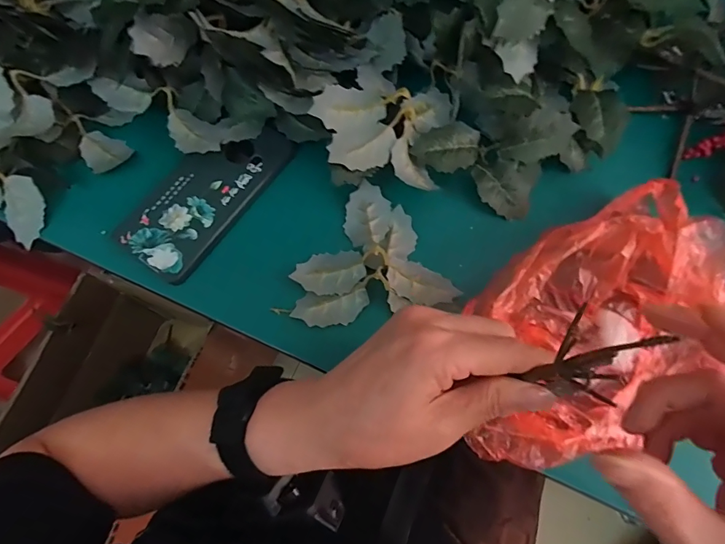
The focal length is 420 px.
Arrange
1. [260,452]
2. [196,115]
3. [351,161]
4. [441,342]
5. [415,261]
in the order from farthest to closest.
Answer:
[196,115] > [415,261] > [351,161] > [260,452] > [441,342]

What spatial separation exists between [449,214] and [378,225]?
60mm

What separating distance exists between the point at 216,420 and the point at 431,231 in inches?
8.50

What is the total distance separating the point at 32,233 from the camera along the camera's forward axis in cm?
37.1

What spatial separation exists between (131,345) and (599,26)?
1.094m

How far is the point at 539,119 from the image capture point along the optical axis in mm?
340

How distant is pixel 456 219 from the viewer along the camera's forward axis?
353 mm

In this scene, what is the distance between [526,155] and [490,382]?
0.224 metres

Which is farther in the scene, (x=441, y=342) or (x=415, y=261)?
(x=415, y=261)

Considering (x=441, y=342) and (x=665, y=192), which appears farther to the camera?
(x=665, y=192)

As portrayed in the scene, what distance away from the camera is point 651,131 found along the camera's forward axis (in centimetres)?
39.1

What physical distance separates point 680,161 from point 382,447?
1.210ft

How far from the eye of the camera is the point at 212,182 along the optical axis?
366 mm

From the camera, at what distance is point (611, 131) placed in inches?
13.38

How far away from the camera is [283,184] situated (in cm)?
38.1

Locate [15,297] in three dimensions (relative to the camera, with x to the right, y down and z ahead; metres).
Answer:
(-1.112, 0.081, 1.345)

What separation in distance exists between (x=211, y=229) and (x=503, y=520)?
391 millimetres

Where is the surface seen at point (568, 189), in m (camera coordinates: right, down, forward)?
(0.183, -0.073, 0.370)

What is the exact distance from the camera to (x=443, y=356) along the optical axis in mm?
186

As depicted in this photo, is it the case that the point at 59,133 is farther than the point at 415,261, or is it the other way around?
the point at 59,133

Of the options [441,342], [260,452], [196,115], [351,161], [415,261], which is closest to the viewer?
[441,342]

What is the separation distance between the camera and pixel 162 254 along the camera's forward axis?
0.347m

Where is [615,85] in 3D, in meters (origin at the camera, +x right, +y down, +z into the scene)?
(0.232, -0.171, 0.383)
